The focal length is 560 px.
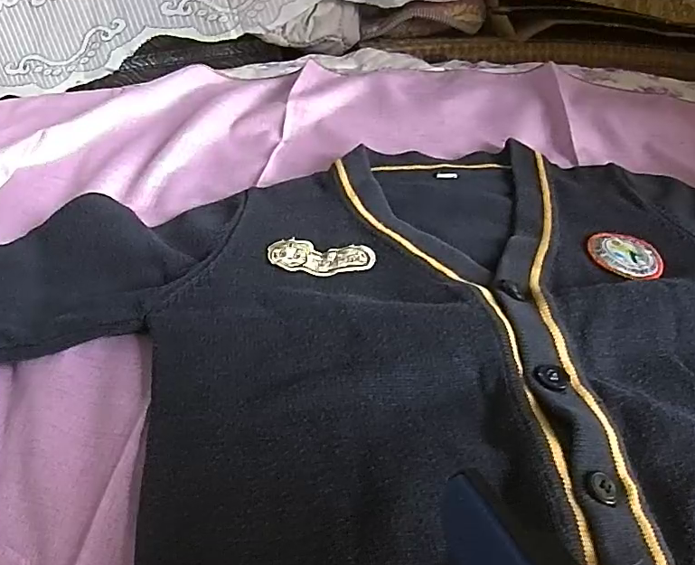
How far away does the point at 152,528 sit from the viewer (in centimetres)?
17.1

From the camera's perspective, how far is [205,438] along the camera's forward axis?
0.671 feet

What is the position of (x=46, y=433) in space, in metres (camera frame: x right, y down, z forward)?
(-0.129, 0.066, 0.210)

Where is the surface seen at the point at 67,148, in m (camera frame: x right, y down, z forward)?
(-0.247, -0.126, 0.447)

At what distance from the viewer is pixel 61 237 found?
0.307 metres

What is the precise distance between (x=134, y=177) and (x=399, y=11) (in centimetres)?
39.7

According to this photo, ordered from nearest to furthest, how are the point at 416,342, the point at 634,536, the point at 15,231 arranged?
the point at 634,536
the point at 416,342
the point at 15,231

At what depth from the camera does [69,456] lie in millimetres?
202

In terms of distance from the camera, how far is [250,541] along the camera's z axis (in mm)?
168

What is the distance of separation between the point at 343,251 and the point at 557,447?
0.542 feet

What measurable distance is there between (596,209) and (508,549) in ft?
1.040

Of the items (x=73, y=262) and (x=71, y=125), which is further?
(x=71, y=125)

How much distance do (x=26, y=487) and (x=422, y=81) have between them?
0.443 m

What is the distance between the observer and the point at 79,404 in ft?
0.735

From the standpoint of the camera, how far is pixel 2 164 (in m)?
0.412

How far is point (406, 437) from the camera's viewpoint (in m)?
0.204

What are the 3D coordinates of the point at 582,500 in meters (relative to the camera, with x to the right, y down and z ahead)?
(0.084, 0.070, 0.169)

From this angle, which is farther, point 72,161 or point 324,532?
point 72,161

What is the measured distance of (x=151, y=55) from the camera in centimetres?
63.3

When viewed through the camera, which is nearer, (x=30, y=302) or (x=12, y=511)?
(x=12, y=511)

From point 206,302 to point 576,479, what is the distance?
187 mm

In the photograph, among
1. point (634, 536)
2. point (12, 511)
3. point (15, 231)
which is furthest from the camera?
point (15, 231)

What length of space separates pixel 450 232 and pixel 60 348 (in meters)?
0.231
